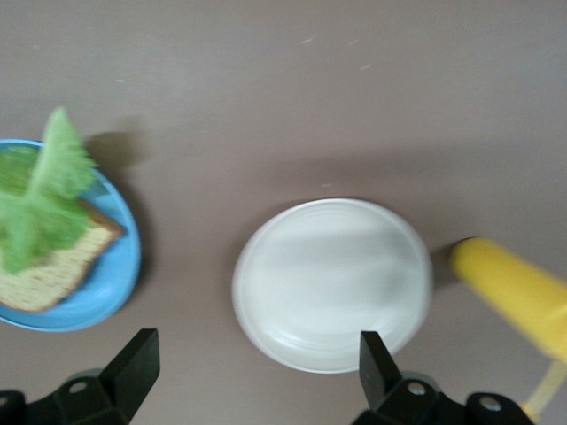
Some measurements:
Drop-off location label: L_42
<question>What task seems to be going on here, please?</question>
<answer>It looks like a food-handling task, perhaps making a sandwich or moving food between plates.</answer>
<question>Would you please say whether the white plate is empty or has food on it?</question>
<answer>It is empty.</answer>
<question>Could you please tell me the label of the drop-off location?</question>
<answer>The drop-off location label is L_42.</answer>
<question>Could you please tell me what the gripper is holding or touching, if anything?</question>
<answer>The gripper's black jaws are apart and don't appear to be holding anything.</answer>
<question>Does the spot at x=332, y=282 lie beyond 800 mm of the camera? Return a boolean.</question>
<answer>false</answer>
